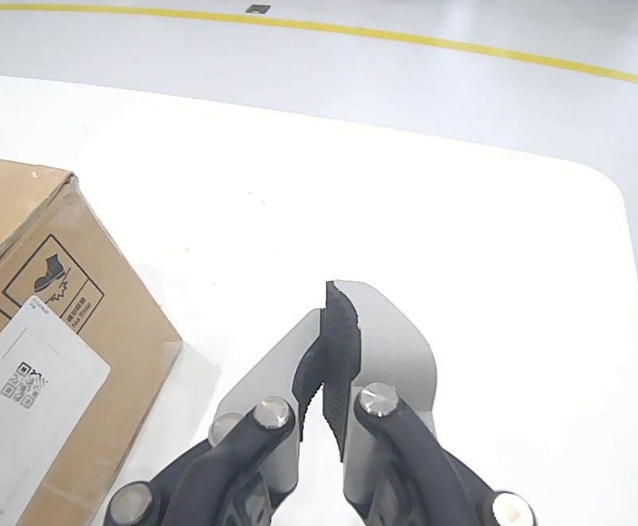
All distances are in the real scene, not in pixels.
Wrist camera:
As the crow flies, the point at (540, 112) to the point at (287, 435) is 186.3 centimetres.
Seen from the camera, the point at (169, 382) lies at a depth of 28.3 centimetres.
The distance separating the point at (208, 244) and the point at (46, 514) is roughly 23.8 centimetres.
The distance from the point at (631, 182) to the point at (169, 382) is 165.1 centimetres.
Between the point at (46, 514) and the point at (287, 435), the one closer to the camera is the point at (287, 435).
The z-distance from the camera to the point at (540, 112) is 158.0 centimetres.
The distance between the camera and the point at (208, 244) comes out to 36.8 centimetres.
